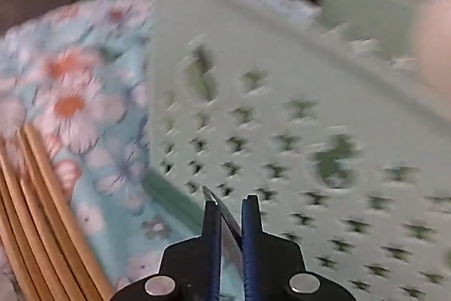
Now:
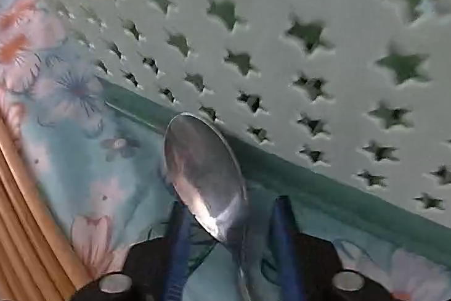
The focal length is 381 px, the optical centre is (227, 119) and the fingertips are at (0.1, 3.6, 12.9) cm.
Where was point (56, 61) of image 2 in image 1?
[110, 137]
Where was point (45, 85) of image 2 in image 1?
[99, 155]
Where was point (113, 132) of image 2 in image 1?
[152, 215]
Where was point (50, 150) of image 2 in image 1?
[102, 216]
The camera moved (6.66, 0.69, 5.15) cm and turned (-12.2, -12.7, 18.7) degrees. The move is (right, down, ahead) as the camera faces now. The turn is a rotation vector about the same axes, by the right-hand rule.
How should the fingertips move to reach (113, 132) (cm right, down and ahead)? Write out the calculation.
Match in image 1: (152, 215)
Lens distortion: small
Corrected for the turn = (152, 215) rotated by (12.2, 12.7, -18.7) degrees = (258, 137)
Shift in x = 258 - 113 = 145 px
Pixels from centre = 258 - 227 = 31 px
Depth = (focal length * move right - pixels from centre * move ahead) / shift = (381 * 6.66 - 31 * 5.15) / 145 = (2537.46 - 159.65) / 145 = 2377.81 / 145 = 16.4 cm
Right of the camera ≈ -5.1 cm
Down from the camera ≈ 0.6 cm
Offset = (right, down, depth) - fingertips = (-5.1, 0.6, 16.4) - (0.1, 3.6, 12.9) = (-5.2, -3.0, 3.5) cm
Between the fingers? no
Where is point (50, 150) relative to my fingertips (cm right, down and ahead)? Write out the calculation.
Match in image 1: (102, 216)
Lens distortion: large, but it mostly cancels out here
Corrected for the turn = (102, 216) rotated by (12.2, 12.7, -18.7) degrees = (214, 151)
Shift in x = 214 - 50 = 164 px
Pixels from centre = 214 - 227 = -13 px
Depth = (focal length * move right - pixels from centre * move ahead) / shift = (381 * 6.66 - (-13) * 5.15) / 164 = (2537.46 - (-66.95)) / 164 = 2604.41 / 164 = 15.9 cm
Right of the camera ≈ -8.0 cm
Down from the camera ≈ 1.4 cm
Offset = (right, down, depth) - fingertips = (-8.0, 1.4, 15.9) - (0.1, 3.6, 12.9) = (-8.1, -2.2, 3.0) cm
Between the fingers? no
